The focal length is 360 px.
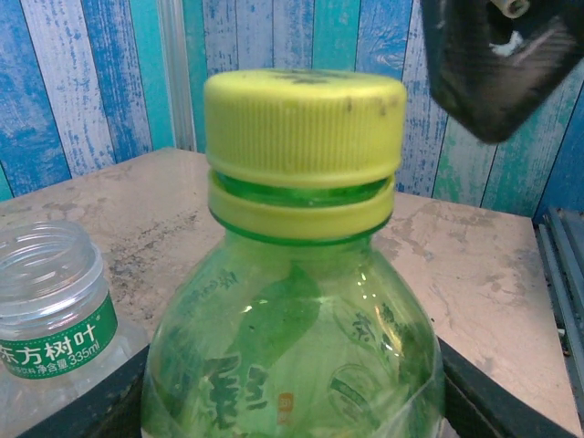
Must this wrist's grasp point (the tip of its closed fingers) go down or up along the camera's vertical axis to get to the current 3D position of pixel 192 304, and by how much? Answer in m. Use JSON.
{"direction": "up", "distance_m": 0.017}

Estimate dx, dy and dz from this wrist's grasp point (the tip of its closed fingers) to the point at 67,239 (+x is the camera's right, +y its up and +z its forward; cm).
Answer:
(-8.7, 2.5, 4.0)

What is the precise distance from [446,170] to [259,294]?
0.62 metres

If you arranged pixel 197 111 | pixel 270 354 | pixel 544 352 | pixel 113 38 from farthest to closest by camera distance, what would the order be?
1. pixel 197 111
2. pixel 113 38
3. pixel 544 352
4. pixel 270 354

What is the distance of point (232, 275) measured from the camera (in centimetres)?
6.7

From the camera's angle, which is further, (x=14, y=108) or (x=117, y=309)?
(x=14, y=108)

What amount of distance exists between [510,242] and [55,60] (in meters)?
0.73

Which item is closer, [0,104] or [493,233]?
[493,233]

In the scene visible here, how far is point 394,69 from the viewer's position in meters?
0.58

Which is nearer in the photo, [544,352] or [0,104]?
[544,352]

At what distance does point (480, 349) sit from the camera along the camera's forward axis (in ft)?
0.96

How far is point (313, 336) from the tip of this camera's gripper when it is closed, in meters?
0.04

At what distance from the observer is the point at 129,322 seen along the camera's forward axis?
1.021ft

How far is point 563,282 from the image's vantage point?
40.7 centimetres

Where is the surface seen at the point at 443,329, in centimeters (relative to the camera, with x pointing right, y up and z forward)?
(13.2, -9.8, 31.3)

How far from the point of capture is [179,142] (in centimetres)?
82.7

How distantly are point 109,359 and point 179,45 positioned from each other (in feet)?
2.46

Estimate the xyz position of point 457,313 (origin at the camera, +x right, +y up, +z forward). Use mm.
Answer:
(154, -88, 333)

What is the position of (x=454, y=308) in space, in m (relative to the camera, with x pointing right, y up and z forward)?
(0.154, -0.086, 0.339)

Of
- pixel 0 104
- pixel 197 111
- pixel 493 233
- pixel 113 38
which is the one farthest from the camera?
pixel 197 111

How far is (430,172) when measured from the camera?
62.2cm

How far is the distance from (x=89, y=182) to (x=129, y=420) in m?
0.62

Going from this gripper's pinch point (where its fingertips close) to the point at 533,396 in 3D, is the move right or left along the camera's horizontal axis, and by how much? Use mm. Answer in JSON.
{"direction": "right", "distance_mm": 174}

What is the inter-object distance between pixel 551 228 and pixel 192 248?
19.82 inches

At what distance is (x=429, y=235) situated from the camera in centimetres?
46.5

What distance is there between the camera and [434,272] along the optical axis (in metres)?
0.39

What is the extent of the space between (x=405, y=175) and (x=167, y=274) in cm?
45.1
